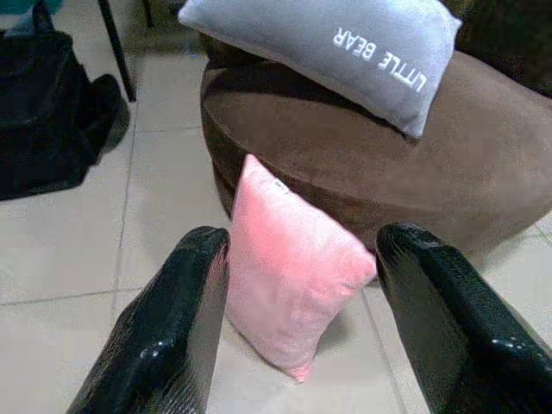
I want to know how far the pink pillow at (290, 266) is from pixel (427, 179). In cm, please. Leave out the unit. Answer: 26.0
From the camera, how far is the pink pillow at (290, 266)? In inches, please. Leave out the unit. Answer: 20.4
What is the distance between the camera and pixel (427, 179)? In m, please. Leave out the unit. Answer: 0.558
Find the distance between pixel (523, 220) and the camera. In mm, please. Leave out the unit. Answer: 624
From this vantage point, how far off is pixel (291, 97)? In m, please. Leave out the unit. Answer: 0.618
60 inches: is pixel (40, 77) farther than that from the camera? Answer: No.
